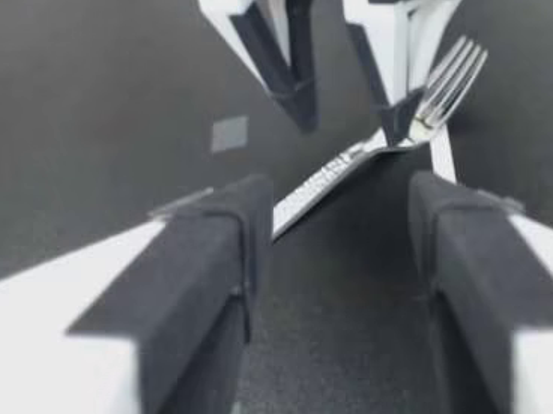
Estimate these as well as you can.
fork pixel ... (442,84)
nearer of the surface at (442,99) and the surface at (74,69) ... surface at (442,99)
